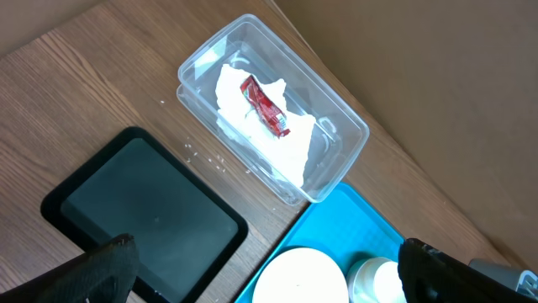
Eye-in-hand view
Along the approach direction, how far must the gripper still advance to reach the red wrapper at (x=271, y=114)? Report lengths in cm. 44 centimeters
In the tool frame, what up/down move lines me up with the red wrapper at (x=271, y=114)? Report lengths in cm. down by 10 centimeters
